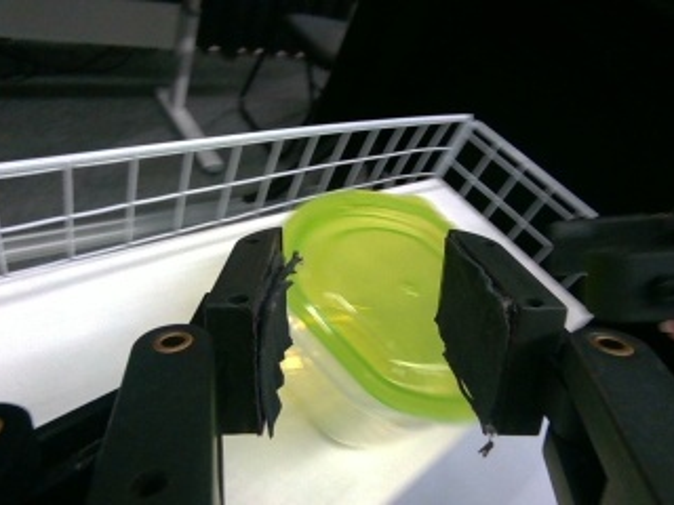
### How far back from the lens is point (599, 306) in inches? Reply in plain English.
In camera coordinates, point (599, 306) has a depth of 6.2 in.

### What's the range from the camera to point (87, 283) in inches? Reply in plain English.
Looking through the camera, point (87, 283) is about 7.5 in away.

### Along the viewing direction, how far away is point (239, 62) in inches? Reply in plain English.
Relative to the camera, point (239, 62) sits at a depth of 90.2 in.

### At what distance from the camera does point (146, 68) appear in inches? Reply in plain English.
Measured from the camera, point (146, 68) is 76.9 in away.

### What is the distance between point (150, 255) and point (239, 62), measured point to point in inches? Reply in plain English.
Straight-line distance, point (150, 255) to point (239, 62): 91.6 in.

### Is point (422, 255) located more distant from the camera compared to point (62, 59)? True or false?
False

